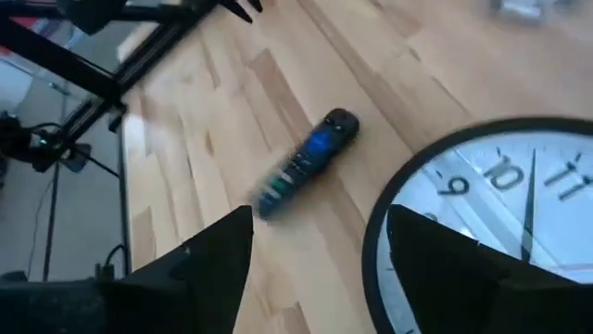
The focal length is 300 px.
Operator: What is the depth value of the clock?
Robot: About 20.0 cm.
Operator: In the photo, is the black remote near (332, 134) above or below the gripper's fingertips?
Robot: In the photo, the black remote near (332, 134) is above the gripper's fingertips.
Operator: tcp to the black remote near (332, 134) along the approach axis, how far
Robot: Roughly 19.5 cm ahead of the tips.
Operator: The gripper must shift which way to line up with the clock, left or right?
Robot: Looks like right.
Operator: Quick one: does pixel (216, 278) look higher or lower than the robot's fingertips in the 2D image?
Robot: Pixel (216, 278) is lower in the 2D image.
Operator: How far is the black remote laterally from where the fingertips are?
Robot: 2.6 cm right or so.
